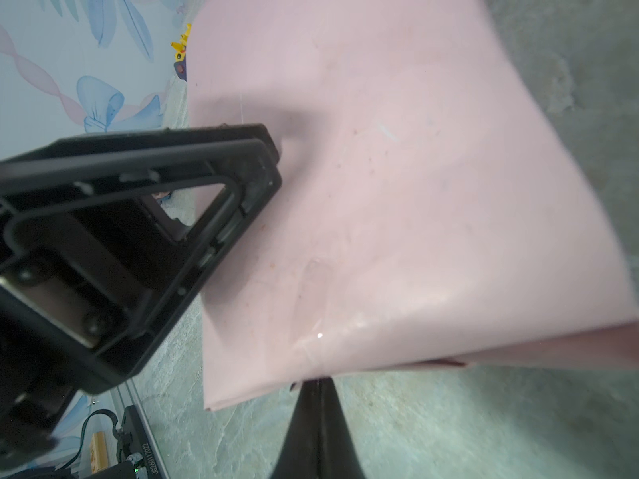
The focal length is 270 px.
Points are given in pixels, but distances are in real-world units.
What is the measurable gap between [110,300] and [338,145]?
0.272 feet

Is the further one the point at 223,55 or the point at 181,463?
the point at 181,463

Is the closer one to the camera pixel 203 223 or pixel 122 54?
pixel 203 223

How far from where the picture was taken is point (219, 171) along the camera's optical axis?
0.246ft

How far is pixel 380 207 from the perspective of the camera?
0.215 feet

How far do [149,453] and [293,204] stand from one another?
0.400 meters

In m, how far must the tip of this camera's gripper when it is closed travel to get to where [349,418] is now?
0.080

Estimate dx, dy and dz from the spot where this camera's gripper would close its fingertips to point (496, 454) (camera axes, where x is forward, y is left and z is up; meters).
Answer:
(0.016, -0.075, -0.032)

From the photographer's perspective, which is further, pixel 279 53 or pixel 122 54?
pixel 122 54

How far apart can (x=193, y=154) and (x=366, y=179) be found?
46mm

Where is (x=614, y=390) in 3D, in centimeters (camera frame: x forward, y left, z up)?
(9.2, -10.0, -4.8)

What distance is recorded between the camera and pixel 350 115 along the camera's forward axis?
7.6 cm

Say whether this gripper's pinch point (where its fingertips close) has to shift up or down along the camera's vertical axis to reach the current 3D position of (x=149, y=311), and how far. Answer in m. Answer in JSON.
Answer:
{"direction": "up", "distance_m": 0.030}

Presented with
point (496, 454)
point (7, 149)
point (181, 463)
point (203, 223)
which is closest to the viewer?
point (203, 223)

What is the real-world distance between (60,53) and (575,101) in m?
0.608

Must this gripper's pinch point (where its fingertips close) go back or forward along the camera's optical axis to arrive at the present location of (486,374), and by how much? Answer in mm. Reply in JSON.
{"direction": "forward", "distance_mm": 22}

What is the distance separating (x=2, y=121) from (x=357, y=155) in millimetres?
561

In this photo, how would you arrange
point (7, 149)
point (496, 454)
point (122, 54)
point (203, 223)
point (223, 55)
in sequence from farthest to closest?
point (122, 54)
point (7, 149)
point (223, 55)
point (496, 454)
point (203, 223)

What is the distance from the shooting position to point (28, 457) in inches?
2.85

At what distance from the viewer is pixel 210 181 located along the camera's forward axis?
75mm

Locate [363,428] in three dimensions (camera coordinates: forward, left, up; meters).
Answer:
(0.150, -0.024, -0.099)

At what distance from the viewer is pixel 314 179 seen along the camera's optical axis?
0.275 ft

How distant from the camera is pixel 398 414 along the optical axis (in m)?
0.138

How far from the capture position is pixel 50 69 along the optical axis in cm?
39.4

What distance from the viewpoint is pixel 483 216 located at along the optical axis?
50 millimetres

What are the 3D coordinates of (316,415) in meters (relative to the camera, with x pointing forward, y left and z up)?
(0.073, 0.001, -0.045)

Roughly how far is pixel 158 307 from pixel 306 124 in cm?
7.2
